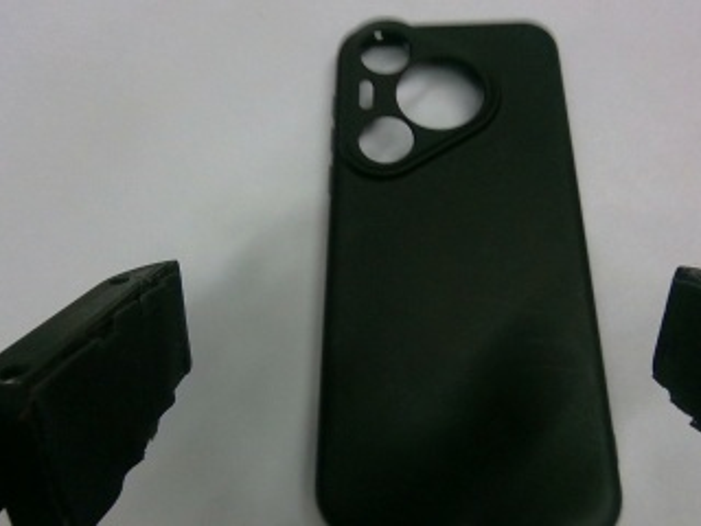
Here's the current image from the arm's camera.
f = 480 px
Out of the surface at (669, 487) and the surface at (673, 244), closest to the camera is the surface at (669, 487).
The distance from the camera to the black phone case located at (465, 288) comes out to 134 millimeters.
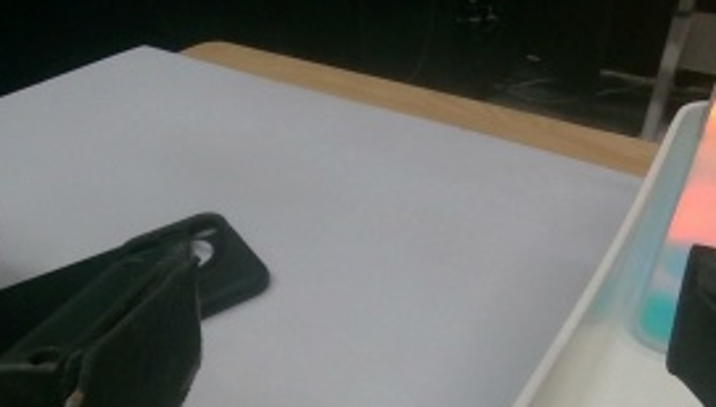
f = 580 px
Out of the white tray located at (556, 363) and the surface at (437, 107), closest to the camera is the white tray located at (556, 363).
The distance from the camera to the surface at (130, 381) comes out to 73 millimeters.
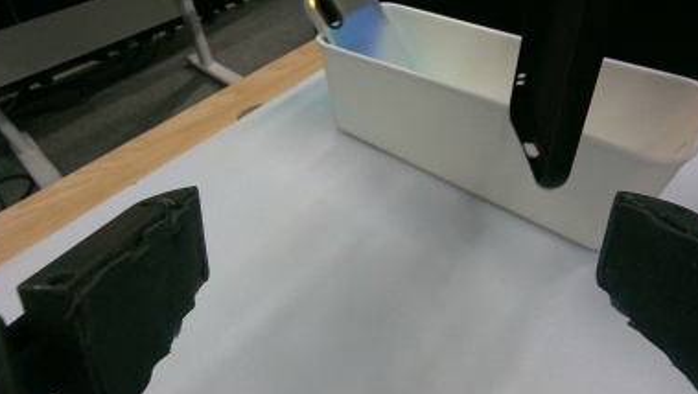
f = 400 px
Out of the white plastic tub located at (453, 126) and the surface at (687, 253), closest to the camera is the surface at (687, 253).
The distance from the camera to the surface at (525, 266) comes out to 274 millimeters.
